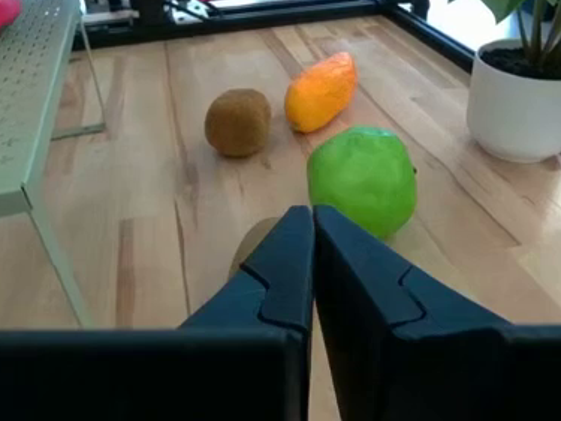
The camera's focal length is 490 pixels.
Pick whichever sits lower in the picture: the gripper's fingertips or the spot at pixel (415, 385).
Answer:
The spot at pixel (415, 385).
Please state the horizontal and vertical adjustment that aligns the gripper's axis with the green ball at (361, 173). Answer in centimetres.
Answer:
Right 4.5 centimeters; down 6.8 centimeters.
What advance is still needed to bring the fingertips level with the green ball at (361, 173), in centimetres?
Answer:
~18.9 centimeters.
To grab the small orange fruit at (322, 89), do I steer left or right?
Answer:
Right.
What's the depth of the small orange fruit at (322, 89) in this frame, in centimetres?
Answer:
~46.6 centimeters.
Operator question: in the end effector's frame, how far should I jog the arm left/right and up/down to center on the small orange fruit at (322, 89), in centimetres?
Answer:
Right 3.6 centimeters; down 5.5 centimeters.
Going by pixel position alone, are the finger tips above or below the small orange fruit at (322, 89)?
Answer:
Below.
